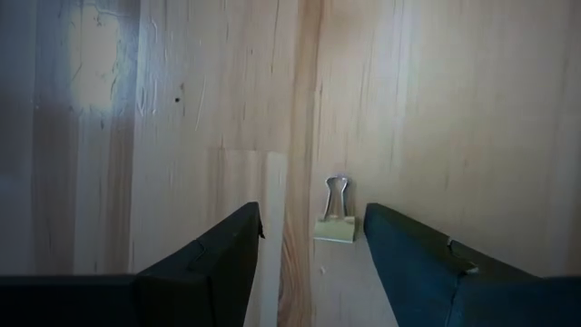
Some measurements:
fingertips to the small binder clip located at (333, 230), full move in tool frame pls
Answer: right: 0.6 cm, down: 0.7 cm and forward: 0.2 cm
